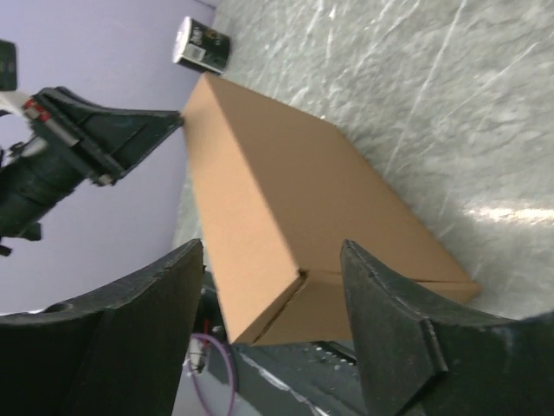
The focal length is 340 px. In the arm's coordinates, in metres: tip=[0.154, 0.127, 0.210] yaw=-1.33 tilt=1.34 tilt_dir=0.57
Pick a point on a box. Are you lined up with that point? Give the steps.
Box: at (283, 188)
Going straight down, the gripper lands at: (494, 275)
Offset right in the image ≈ -0.051 m
Offset up in the image ≈ 0.052 m
Image right, in the arm's axes = (cos(yaw), sin(yaw)) = (cos(-1.33), sin(-1.33)) = (0.238, -0.971)
Image up, in the arm's axes = (-sin(yaw), cos(yaw)) = (0.971, 0.238)
Move = offset right × image right + offset up × image up = -0.051 × (0.238, -0.971) + 0.052 × (0.971, 0.238) = (0.038, 0.062) m
New position = tip + move = (0.154, 0.127) + (0.038, 0.062) = (0.192, 0.189) m
Distance to move = √(0.038² + 0.062²) = 0.073 m
Lined up (within 0.02 m)? 0.073 ≥ 0.02, so no
